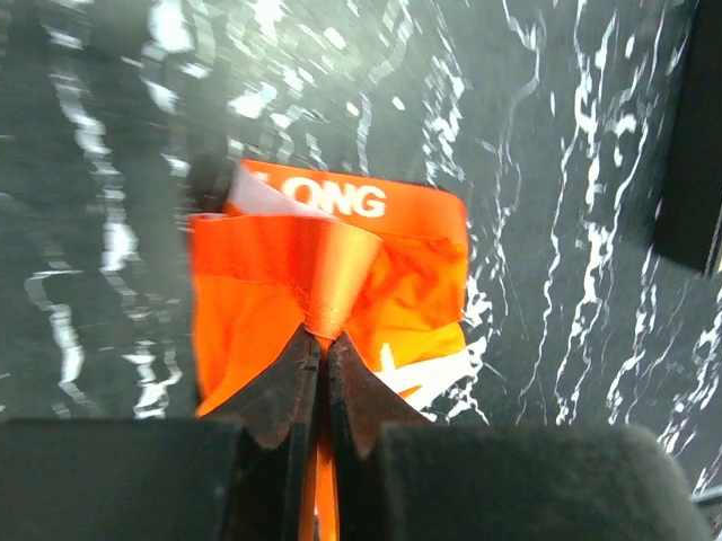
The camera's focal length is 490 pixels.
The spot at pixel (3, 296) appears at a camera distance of 23.8 cm.
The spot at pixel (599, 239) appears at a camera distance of 36.2 cm.
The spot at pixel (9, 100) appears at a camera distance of 20.9 cm.
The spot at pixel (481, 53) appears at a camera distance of 27.8 cm.
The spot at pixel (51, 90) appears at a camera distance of 21.3 cm.
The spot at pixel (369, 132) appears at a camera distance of 27.3 cm.
